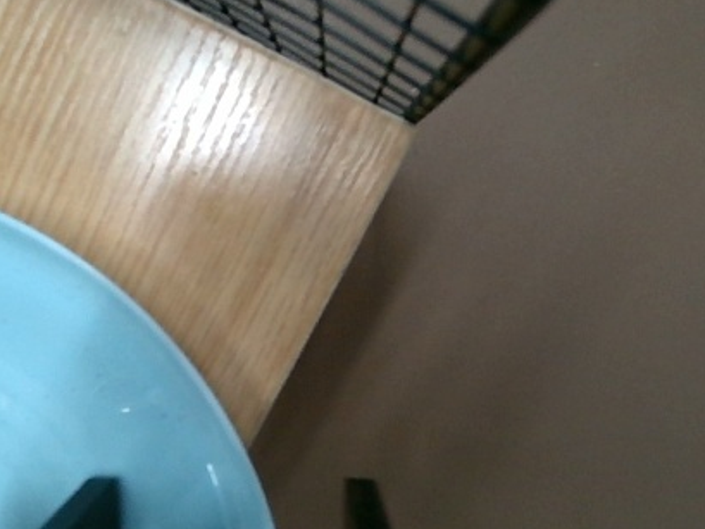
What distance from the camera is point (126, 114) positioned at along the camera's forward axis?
14.1 centimetres

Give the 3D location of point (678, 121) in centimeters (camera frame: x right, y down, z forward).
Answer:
(13.9, -6.2, 30.4)

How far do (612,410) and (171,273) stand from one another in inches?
9.52

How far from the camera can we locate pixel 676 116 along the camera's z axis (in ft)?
0.99

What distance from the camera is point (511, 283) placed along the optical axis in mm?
309

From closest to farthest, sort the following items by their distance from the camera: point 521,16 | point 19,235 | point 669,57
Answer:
1. point 521,16
2. point 19,235
3. point 669,57

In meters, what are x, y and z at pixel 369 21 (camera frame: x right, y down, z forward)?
(0.007, -0.107, 0.296)

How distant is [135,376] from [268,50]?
75 millimetres

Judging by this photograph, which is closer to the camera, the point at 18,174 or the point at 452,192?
the point at 18,174

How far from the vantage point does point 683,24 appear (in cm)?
29.9

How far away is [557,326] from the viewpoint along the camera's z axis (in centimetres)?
31.2

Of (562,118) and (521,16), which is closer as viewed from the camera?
(521,16)

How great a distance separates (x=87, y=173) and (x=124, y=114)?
0.051 ft

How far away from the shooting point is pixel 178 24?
0.456 feet

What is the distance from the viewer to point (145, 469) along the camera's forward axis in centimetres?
14.4

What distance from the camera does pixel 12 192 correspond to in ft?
0.47

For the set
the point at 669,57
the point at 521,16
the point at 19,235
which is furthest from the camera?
the point at 669,57

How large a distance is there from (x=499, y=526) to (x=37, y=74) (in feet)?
0.93

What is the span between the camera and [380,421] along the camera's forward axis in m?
0.32

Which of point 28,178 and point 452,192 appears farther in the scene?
point 452,192

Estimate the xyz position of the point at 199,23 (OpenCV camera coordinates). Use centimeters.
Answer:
(-3.3, -5.1, 13.9)

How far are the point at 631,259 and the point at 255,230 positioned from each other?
0.22 metres

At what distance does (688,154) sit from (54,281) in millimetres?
273
